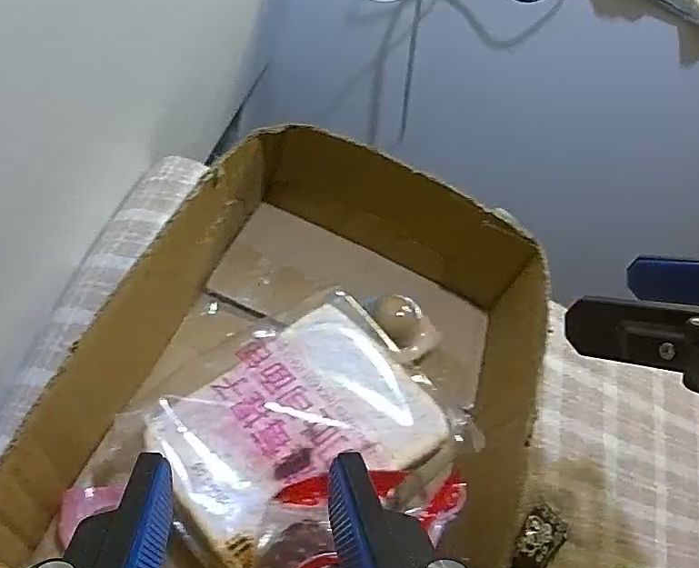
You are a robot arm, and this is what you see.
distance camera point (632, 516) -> Around 0.284 m.
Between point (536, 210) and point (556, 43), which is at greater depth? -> Point (536, 210).
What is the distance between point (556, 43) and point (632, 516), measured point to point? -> Around 0.531 m.
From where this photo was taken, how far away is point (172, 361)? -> Around 0.250 m.
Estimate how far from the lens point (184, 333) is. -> Around 0.261 m.
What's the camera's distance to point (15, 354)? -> Around 0.231 m.
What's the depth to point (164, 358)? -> Around 0.250 m.
